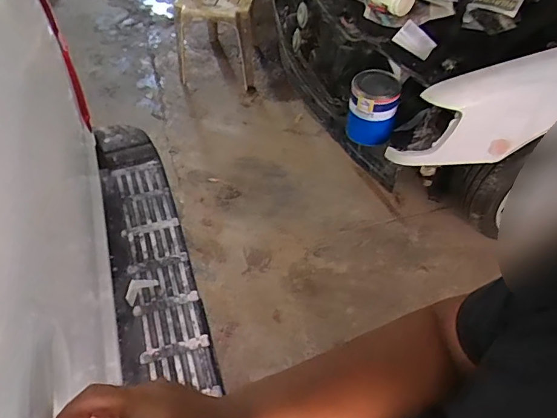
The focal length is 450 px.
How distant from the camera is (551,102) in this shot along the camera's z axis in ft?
4.719

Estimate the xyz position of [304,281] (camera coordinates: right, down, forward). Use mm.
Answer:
(106, 290, 1803)

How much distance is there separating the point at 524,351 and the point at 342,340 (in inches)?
57.28

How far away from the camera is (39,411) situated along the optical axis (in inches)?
13.47

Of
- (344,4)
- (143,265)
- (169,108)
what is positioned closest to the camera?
(143,265)

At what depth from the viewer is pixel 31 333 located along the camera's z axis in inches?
14.76

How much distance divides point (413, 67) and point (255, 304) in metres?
1.034

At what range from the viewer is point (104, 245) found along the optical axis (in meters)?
0.900

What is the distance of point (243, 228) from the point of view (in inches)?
77.76

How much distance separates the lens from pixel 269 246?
6.227ft

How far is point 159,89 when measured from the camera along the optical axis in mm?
2590

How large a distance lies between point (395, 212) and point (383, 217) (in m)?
0.082

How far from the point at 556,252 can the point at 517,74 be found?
0.754 meters

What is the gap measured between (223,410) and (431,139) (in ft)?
4.389

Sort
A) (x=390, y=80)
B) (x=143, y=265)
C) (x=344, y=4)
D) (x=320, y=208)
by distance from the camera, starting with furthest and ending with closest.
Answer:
1. (x=320, y=208)
2. (x=344, y=4)
3. (x=390, y=80)
4. (x=143, y=265)

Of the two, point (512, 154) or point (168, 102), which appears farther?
point (168, 102)

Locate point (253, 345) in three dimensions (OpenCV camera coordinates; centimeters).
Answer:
(-9.2, 49.8, 164.9)

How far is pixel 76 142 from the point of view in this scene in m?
1.029

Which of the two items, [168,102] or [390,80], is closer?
[390,80]

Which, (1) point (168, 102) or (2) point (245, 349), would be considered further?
(1) point (168, 102)

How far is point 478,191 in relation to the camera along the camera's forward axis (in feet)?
5.453

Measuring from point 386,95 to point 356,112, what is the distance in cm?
11.6

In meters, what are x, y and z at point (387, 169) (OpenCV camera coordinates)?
(0.397, -0.145, 1.645)
